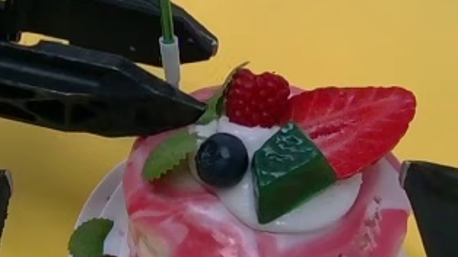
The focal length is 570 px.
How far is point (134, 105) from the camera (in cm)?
16.7
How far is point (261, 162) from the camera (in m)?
0.16
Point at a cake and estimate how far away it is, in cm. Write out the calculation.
Position in the image: (266, 215)
Opposite edges: (126, 211), (402, 245)
Span in pixels = sqrt((402 - 126)**2 + (245 - 211)**2) = 278 px
Physical span ~ 8.1 cm
Distance = focal length * physical span / span in pixels = 570 * 8.1 / 278 = 16.6 cm
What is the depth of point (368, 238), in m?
0.16
